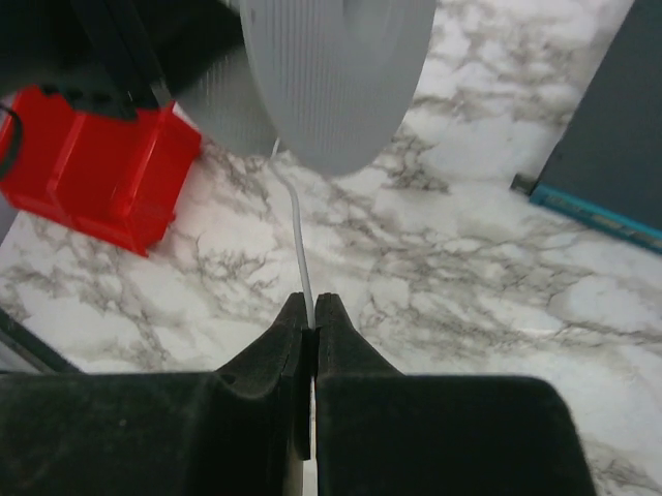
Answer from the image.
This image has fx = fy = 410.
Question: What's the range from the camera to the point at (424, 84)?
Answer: 0.453 m

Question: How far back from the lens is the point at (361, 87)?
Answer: 0.227 m

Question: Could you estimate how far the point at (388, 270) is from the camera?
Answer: 0.423 m

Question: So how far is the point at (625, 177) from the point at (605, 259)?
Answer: 0.077 m

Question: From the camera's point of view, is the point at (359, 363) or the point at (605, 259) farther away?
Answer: the point at (605, 259)

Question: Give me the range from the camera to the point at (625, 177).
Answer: 0.339 m

